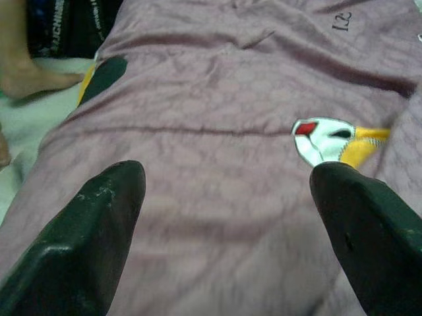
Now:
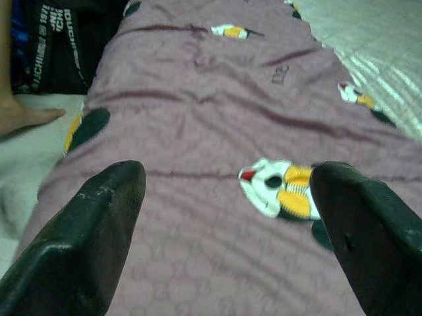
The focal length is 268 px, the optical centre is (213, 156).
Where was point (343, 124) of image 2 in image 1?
out of view
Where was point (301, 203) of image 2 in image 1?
hidden
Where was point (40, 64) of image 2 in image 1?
[59, 23]
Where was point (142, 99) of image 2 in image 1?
[168, 44]
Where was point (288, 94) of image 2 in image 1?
[355, 42]
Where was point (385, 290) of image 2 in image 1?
on the gripper
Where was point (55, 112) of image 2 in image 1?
[75, 76]
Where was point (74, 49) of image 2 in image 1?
[94, 6]
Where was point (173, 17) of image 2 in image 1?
out of view
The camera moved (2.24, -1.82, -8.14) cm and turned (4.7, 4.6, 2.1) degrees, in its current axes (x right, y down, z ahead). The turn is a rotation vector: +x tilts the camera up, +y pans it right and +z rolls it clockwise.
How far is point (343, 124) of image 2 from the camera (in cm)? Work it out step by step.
Same point in image 1: out of view, so can't triangulate
Depth ≈ 40.3 cm
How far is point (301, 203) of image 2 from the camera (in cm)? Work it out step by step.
Same point in image 1: hidden, so can't triangulate
Depth ≈ 28.7 cm
